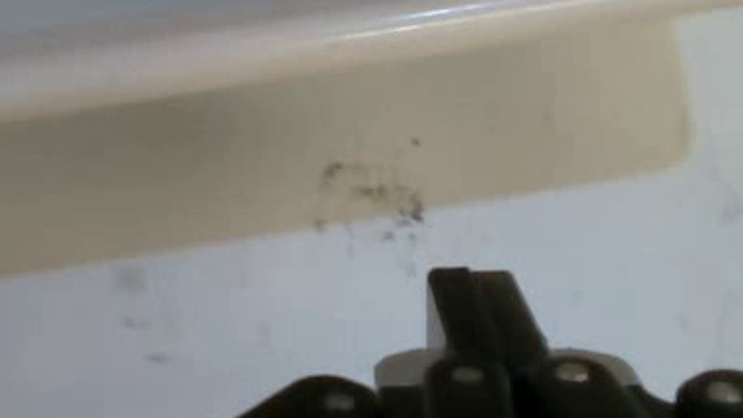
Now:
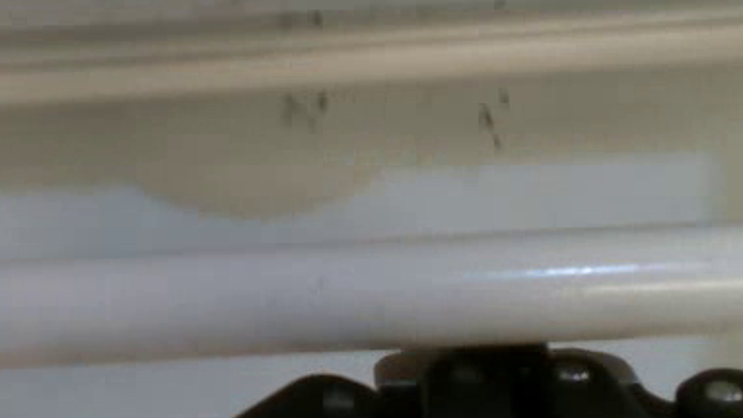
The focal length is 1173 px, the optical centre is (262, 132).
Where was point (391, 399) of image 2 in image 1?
on the gripper
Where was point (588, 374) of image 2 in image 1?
on the gripper
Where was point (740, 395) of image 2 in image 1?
on the gripper
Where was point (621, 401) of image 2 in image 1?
on the gripper
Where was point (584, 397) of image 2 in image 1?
on the gripper
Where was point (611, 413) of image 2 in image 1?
on the gripper
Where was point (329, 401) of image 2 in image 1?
on the gripper
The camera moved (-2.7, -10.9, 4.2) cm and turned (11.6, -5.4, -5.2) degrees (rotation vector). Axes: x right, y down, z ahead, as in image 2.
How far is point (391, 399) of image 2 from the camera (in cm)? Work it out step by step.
Match in image 1: it moves with the camera, so can't triangulate
Depth ≈ 13.7 cm
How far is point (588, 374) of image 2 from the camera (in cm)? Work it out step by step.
Match in image 1: it moves with the camera, so can't triangulate
Depth ≈ 13.7 cm
